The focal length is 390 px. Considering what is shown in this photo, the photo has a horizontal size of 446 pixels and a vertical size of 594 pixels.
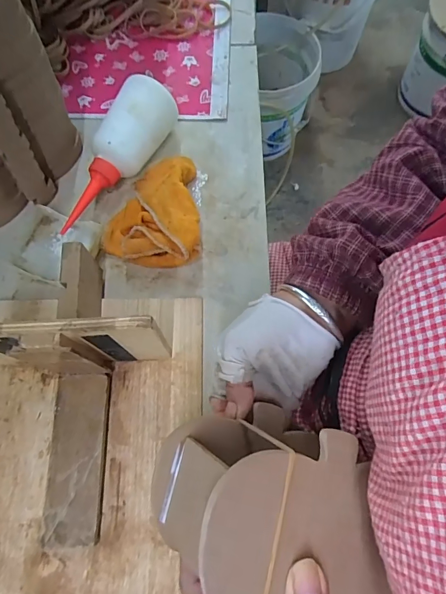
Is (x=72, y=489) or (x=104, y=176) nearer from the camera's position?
(x=72, y=489)

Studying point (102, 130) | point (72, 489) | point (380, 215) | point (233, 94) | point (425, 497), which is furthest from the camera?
point (233, 94)

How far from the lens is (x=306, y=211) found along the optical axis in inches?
45.21

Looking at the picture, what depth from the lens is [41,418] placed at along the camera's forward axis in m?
0.330

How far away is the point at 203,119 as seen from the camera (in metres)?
0.444

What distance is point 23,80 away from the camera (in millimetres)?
323

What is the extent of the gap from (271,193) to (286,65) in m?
0.354

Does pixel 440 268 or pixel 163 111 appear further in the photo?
pixel 163 111

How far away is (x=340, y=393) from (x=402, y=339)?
0.127 m

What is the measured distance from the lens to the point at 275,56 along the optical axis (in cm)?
107.5

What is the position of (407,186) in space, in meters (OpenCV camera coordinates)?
(0.122, -0.073, 0.256)

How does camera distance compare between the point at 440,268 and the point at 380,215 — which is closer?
the point at 440,268

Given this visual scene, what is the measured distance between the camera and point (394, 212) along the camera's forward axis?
0.832 feet

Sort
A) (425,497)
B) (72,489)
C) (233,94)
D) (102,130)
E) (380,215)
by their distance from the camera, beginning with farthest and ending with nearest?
(233,94) > (102,130) > (72,489) > (380,215) > (425,497)

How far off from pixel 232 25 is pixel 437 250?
0.475m

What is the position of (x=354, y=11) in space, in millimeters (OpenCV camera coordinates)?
(388, -848, 1143)

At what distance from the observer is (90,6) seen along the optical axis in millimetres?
471

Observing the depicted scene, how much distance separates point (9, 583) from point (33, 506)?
0.052m

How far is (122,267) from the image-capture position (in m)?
0.387

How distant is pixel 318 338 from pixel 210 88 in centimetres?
34.3

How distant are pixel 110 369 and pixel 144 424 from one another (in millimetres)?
58

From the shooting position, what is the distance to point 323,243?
0.257m

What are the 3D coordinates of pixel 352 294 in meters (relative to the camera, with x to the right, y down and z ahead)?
(0.089, -0.002, 0.264)
